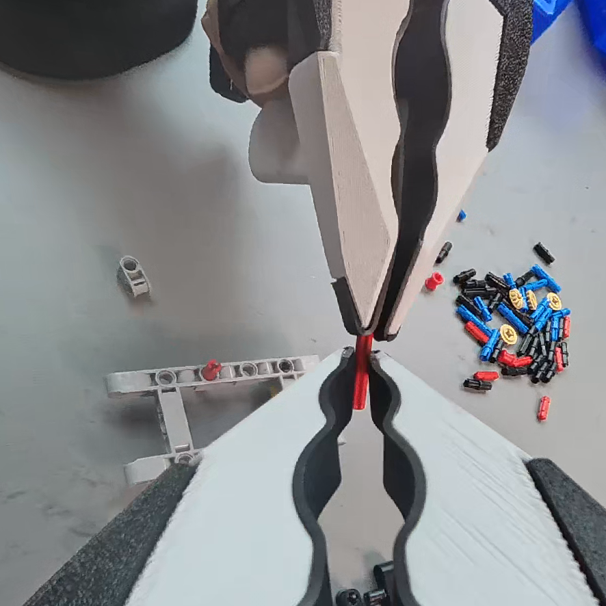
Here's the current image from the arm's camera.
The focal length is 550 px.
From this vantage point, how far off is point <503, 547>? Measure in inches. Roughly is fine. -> 3 in
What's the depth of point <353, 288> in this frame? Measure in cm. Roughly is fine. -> 14 cm
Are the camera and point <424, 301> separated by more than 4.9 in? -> yes
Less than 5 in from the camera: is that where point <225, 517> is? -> yes
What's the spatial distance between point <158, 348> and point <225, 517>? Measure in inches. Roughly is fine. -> 6 in
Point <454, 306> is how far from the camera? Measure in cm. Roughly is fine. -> 31 cm
